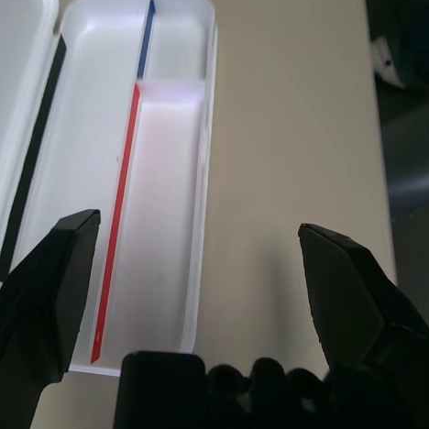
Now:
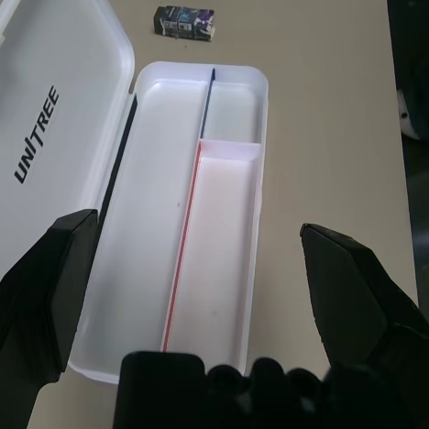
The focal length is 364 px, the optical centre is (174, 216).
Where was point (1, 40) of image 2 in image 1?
out of view
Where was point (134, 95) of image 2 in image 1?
[59, 37]
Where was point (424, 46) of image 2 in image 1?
out of view
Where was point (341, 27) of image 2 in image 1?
out of view
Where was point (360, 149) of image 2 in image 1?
[324, 79]
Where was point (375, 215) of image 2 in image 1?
[342, 153]
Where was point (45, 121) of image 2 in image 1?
out of view
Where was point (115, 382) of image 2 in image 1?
hidden
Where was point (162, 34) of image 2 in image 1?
out of view
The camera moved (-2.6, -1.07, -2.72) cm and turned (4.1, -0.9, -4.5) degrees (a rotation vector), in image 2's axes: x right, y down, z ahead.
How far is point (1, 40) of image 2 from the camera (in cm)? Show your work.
Same point in image 1: out of view, so can't triangulate
Depth ≈ 15.4 cm
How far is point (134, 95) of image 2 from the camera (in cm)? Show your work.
Same point in image 1: (59, 37)
Lens distortion: small
Without the rotation = (59, 37) rotated by (-4.1, 0.9, 4.5) degrees = (82, 61)
Shift in x = 82 - 134 = -52 px
Pixels from centre = 82 - 174 = -92 px
Depth = (focal length × move right - pixels from centre × move ahead) / shift = (364 × (-2.6) - (-92) × (-2.72)) / (-52) = (-946.4 - 250.24) / (-52) = -1196.64 / (-52) = 23.0 cm
